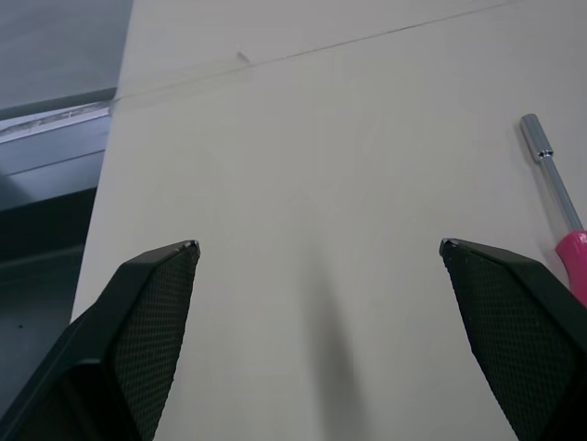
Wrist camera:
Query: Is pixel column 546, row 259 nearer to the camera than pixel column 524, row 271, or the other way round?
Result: Pretty sure it's pixel column 524, row 271.
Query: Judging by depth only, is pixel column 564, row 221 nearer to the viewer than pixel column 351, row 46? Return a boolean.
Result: true
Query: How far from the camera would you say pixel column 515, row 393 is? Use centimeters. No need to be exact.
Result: Maybe 7 cm.
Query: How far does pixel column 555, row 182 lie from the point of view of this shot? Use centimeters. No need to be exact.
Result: Looks like 20 cm.
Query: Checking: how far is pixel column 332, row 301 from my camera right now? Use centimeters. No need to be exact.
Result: Around 18 cm.
